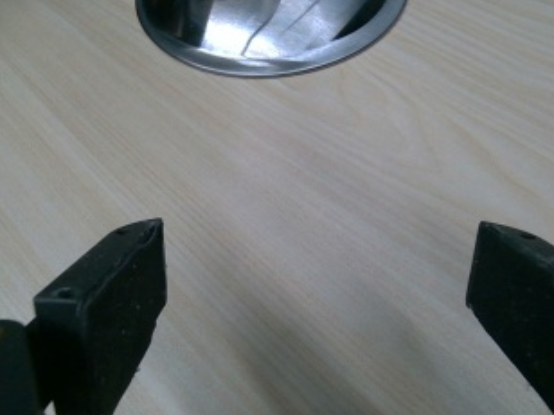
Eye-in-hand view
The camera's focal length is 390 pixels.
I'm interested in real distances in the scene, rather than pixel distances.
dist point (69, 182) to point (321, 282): 11 centimeters
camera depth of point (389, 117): 17 centimeters
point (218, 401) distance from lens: 12 centimeters
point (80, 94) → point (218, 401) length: 15 centimeters
